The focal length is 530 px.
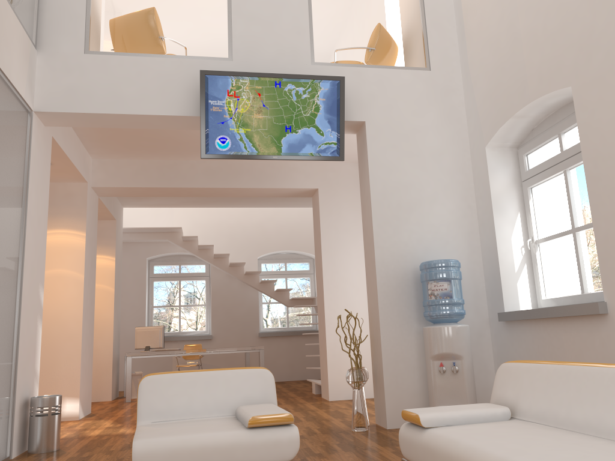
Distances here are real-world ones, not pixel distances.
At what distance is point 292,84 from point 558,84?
233cm

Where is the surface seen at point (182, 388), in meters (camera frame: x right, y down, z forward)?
(-0.83, 1.04, 3.52)

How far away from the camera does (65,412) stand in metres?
6.43

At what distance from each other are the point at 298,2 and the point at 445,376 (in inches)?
158

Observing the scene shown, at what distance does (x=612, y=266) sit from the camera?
3624 mm

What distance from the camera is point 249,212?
38.0 feet

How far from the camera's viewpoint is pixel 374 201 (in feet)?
17.3

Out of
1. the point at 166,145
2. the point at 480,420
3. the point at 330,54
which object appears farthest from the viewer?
the point at 166,145

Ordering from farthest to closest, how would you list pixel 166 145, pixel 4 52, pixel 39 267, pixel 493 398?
pixel 166 145, pixel 39 267, pixel 4 52, pixel 493 398

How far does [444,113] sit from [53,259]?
5.06 meters

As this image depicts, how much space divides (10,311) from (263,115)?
2.76 m

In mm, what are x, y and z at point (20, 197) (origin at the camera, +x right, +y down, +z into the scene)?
(-2465, -281, 4578)

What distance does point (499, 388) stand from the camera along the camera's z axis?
313 cm

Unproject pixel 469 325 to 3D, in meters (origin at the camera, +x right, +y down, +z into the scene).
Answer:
(1.58, 0.92, 5.19)

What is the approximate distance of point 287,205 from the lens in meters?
10.3

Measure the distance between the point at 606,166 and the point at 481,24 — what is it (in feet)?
7.65

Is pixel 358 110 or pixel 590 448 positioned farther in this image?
pixel 358 110

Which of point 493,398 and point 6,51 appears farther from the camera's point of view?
point 6,51

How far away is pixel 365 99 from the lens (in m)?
5.50

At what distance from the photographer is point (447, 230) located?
5.36 metres

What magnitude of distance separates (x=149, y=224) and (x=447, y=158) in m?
7.41

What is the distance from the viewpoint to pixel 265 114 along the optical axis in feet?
16.7
